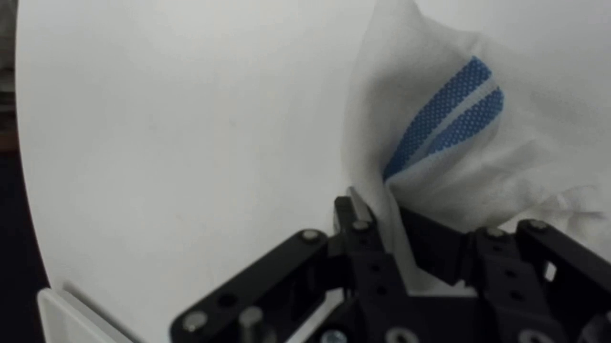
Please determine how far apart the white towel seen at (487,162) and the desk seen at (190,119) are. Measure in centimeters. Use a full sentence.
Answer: Going straight from the white towel seen at (487,162) to the desk seen at (190,119) covers 25.1 centimeters.
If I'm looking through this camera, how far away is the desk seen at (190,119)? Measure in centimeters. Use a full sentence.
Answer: In camera coordinates, the desk seen at (190,119) has a depth of 31.6 centimeters.
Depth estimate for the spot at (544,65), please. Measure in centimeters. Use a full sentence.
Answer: From where the picture was taken, the spot at (544,65) is about 16.9 centimeters away.
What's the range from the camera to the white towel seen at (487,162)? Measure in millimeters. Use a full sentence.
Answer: The white towel seen at (487,162) appears at a camera distance of 145 millimeters.
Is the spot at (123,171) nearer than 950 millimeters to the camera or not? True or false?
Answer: True.
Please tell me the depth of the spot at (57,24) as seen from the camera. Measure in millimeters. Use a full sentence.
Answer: In this image, the depth of the spot at (57,24) is roughly 409 millimeters.
